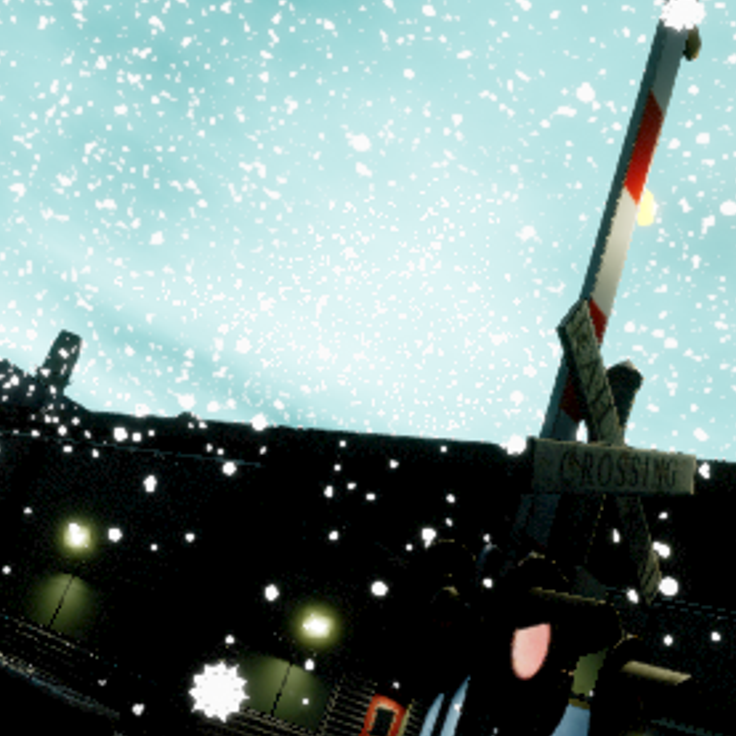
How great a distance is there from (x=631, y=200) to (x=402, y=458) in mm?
18955

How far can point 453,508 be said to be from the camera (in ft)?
73.5

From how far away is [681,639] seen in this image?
17699 millimetres

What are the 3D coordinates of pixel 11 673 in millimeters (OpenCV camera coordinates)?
(-5269, 4547, 11868)

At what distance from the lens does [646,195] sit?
4.93 m

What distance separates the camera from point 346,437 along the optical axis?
25.1 metres

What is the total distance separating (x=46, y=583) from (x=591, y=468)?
16.1 metres

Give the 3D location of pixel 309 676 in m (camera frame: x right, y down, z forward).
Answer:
(-1.19, 6.30, 16.47)

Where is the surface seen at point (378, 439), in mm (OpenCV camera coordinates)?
(270, 2202, 24300)

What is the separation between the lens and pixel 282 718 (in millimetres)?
15904

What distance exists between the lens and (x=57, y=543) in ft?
58.5

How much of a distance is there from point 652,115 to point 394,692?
637 inches

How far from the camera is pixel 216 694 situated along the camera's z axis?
1406 millimetres

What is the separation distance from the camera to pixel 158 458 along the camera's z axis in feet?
56.6

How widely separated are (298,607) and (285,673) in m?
1.35

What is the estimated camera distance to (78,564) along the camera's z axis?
17.1 m
